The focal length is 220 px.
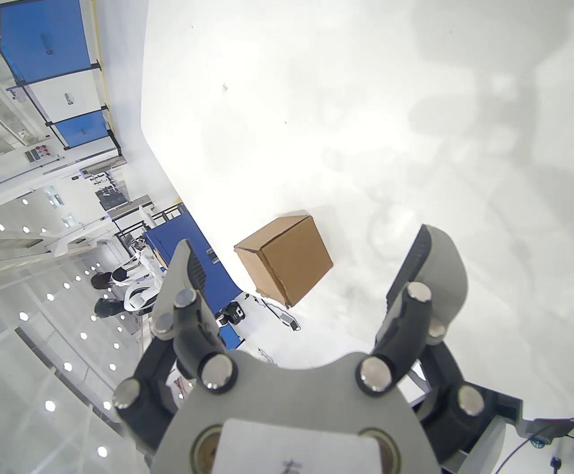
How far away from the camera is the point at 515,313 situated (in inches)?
6.24

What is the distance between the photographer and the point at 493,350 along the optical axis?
7.36 inches

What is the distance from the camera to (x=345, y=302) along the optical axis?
310 mm

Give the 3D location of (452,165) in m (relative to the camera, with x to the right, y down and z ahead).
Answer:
(0.102, -0.041, 0.141)

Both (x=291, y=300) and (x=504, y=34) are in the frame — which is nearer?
(x=504, y=34)

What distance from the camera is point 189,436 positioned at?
4.5 cm

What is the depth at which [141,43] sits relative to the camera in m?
1.819

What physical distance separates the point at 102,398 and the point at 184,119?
21.324 feet

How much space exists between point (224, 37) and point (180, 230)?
47.52 inches

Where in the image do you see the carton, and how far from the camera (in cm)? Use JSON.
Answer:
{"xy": [284, 262], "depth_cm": 24.2}

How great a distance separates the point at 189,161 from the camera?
0.464 metres

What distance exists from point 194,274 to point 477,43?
184mm

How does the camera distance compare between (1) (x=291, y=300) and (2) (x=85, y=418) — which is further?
(2) (x=85, y=418)

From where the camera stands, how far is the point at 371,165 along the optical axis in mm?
180

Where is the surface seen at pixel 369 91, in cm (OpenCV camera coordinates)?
(5.2, -9.8, 15.3)

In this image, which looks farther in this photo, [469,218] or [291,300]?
[291,300]

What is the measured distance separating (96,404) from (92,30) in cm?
657.0

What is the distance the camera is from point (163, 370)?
2.70 inches
